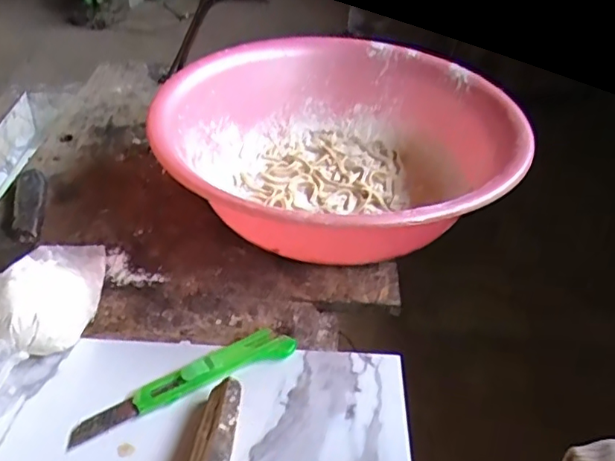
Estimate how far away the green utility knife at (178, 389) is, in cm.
48.9
